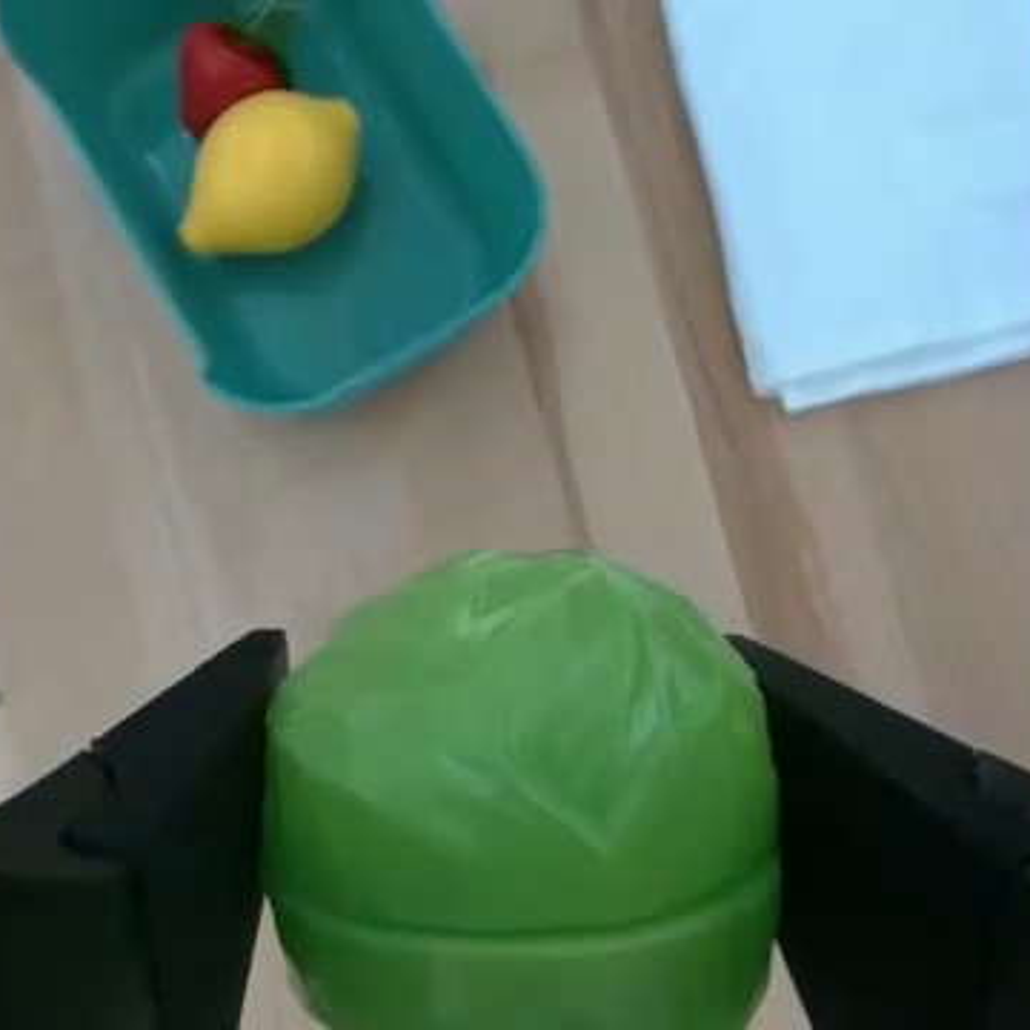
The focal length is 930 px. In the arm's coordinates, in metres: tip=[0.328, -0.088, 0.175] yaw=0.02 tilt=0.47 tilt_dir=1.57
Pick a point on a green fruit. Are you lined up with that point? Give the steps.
Green fruit: at (516, 779)
Going straight down, the gripper lands at: (516, 685)
Error right in the picture ≈ -0.004 m
Error up in the picture ≈ -0.005 m
Picture right, in the arm's axes = (cos(yaw), sin(yaw)) = (cos(0.02), sin(0.02)) = (1.000, 0.020)
Picture up, in the arm's axes = (-sin(yaw), cos(yaw)) = (-0.020, 1.000)
Move = error right * picture right + error up * picture up = -0.004 * (1.000, 0.020) + (-0.005) * (-0.020, 1.000) = (-0.004, -0.005) m
New position = tip + move = (0.328, -0.088) + (-0.004, -0.005) = (0.324, -0.093) m
Distance to move = sqrt((-0.004)^2 + (-0.005)^2) = 0.006 m
Lined up (within 0.02 m)? 0.006 < 0.02, so yes
